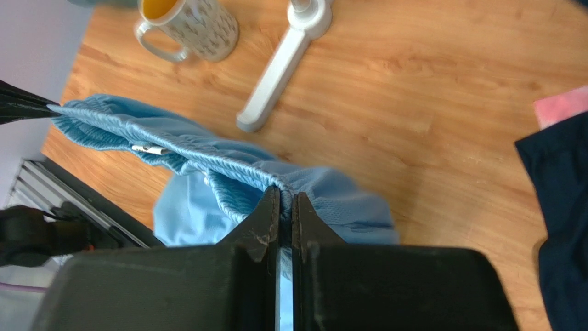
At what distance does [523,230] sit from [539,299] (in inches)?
2.54

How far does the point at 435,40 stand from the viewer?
35.5 cm

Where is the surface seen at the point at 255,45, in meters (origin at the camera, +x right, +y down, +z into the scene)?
(-0.055, -0.188, 0.465)

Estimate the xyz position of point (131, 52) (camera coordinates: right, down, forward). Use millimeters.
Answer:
(-321, -225, 592)

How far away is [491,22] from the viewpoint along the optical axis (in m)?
0.332

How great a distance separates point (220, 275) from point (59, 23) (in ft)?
2.771

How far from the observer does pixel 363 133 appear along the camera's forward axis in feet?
1.232

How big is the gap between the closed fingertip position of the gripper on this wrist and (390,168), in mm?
240

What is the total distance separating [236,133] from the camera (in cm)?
45.6

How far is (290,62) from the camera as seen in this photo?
16.30 inches

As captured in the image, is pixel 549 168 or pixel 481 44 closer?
pixel 549 168

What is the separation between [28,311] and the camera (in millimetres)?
599

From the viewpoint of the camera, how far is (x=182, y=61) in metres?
0.529

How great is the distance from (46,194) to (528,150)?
2.796 feet

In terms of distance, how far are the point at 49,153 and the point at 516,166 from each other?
86.2cm

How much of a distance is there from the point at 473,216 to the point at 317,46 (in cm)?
29.3

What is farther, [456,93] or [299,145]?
[299,145]

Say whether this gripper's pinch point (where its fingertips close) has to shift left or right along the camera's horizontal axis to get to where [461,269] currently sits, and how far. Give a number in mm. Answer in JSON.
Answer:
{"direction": "right", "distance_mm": 20}

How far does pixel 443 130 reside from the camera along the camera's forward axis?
0.338 m

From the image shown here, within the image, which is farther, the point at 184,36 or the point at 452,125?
the point at 184,36

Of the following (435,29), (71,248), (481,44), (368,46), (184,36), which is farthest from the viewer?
(71,248)

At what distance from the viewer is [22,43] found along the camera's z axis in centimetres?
60.9

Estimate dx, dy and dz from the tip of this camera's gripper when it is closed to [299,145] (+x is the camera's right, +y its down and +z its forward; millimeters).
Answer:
(13, -43, 261)

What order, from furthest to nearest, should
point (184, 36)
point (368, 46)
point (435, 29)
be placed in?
point (184, 36) → point (368, 46) → point (435, 29)

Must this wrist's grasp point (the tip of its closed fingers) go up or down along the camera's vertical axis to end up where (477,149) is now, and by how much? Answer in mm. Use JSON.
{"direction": "up", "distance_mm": 34}

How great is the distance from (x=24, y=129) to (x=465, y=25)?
0.881 metres

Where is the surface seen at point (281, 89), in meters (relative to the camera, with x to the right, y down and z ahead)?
(-0.012, -0.108, 0.429)
